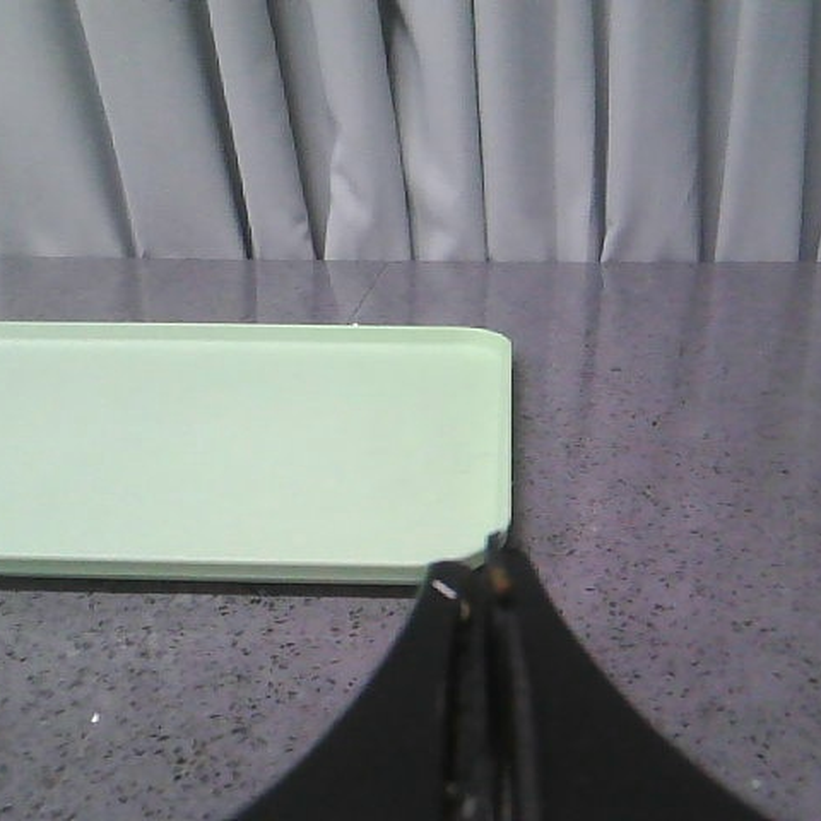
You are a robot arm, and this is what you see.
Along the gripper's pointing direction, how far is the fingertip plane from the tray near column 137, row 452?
~25.1 centimeters

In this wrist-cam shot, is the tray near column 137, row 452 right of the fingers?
No

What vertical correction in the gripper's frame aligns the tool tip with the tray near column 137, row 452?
Down: 9.0 centimeters

